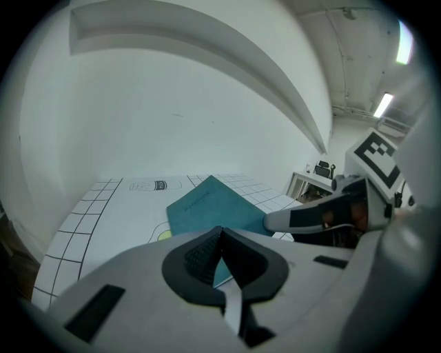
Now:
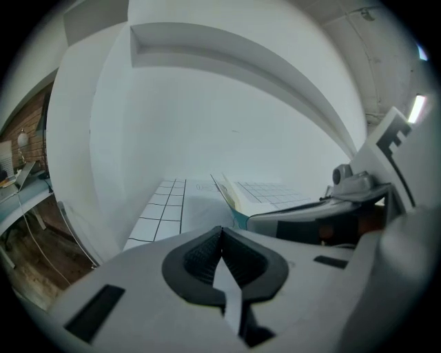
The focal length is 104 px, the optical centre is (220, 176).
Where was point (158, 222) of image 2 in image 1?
[72, 235]
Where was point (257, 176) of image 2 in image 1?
[211, 167]
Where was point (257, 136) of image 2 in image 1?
[207, 120]
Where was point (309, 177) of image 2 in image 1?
[272, 165]
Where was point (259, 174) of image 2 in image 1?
[213, 164]
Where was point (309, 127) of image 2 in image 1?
[272, 113]
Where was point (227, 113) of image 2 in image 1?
[168, 94]
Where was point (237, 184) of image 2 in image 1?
[185, 178]
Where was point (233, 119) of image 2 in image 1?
[175, 101]
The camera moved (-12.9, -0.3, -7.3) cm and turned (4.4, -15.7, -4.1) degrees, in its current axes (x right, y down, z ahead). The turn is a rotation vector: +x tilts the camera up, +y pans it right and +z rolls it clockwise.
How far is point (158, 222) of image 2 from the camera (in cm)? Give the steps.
In image 1: (72, 235)
Lens distortion: too large to triangulate
Depth by eye ≈ 21.6 cm
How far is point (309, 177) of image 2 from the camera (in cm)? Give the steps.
In image 1: (272, 165)
Lens distortion: too large to triangulate
Depth by eye ≈ 84.9 cm
